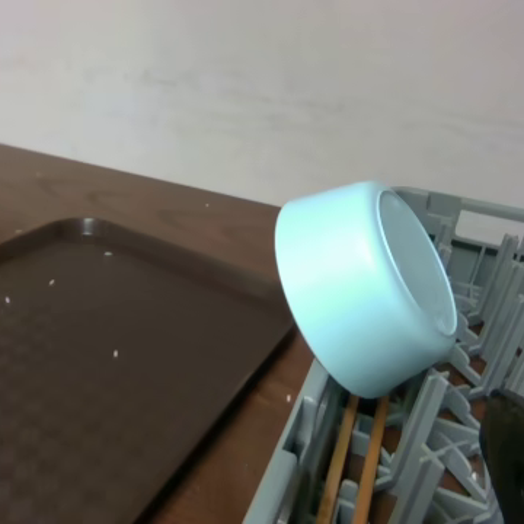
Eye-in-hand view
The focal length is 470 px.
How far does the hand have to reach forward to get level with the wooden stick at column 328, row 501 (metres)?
0.101 metres

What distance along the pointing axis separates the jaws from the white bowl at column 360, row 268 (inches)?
4.7 inches

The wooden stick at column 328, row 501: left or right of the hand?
right

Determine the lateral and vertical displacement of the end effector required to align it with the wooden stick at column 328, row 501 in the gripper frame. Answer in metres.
right 0.045 metres; down 0.147 metres

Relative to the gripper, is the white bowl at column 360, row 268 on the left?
no

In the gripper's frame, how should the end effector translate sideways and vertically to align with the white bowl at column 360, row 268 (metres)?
right 0.052 metres; down 0.020 metres

